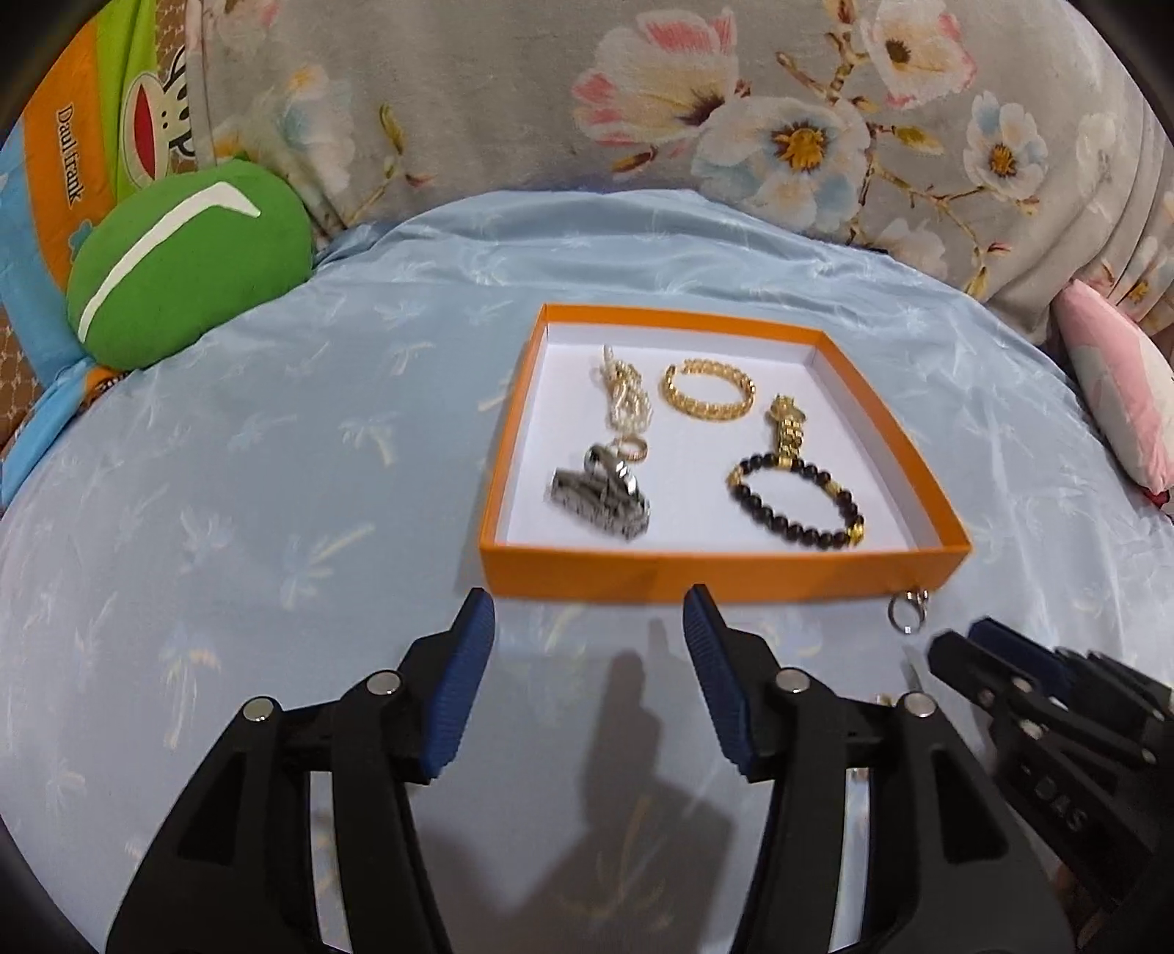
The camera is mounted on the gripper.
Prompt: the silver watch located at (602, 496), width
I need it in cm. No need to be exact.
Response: 4

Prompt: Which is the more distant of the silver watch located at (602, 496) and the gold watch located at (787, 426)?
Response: gold watch

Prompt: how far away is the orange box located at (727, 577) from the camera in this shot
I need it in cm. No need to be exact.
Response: 15

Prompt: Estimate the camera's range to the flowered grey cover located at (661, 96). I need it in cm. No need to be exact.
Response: 35

